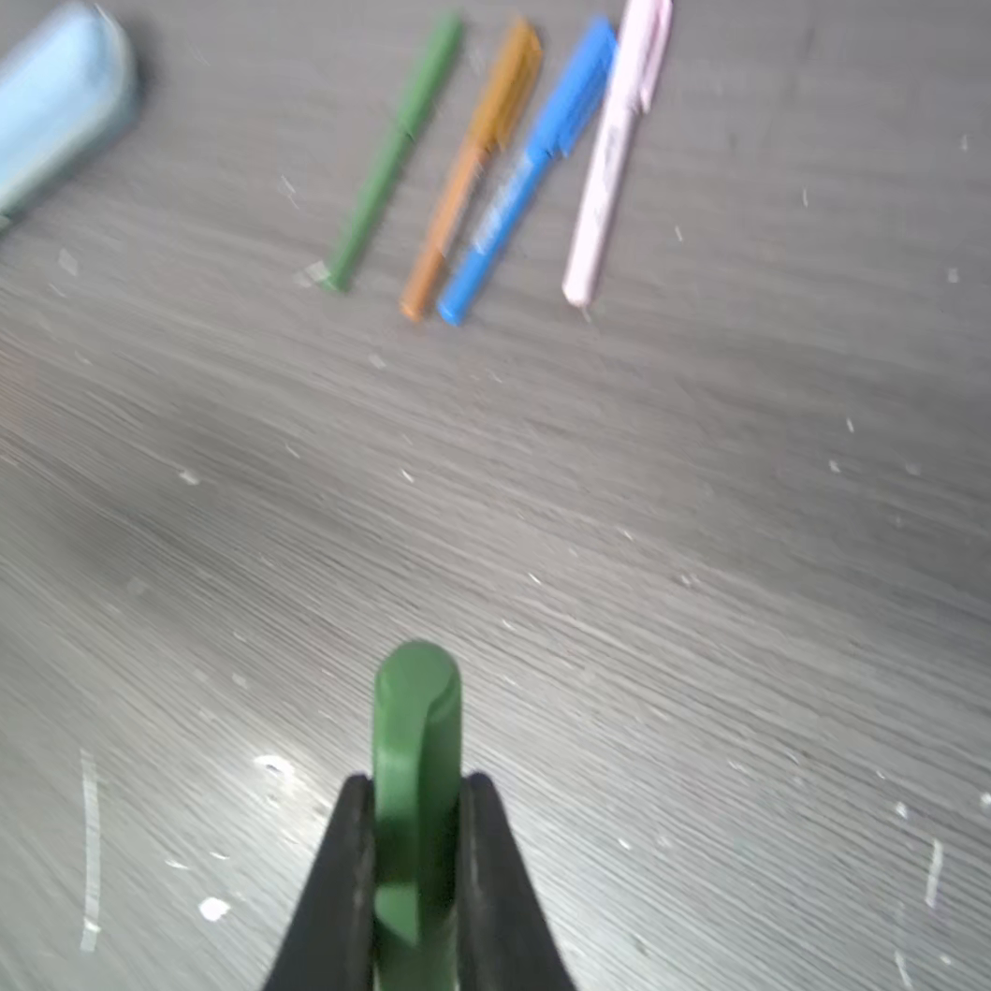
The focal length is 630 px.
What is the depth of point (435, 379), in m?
0.28
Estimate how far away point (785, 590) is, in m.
0.21
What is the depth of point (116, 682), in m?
0.32
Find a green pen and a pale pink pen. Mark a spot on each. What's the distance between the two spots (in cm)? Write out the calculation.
Green pen: pixel (441, 51), depth: about 31.5 cm
Pale pink pen: pixel (647, 5), depth: about 26.9 cm
Difference in the image plane: about 8.8 cm
Depth difference = 31.5 - 26.9 = 4.6 cm
Straight-line distance = sqrt(difference in the image plane^2 + depth difference^2) = sqrt(8.8^2 + 4.6^2) = 9.9 cm
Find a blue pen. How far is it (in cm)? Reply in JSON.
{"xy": [578, 94], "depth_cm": 27.5}
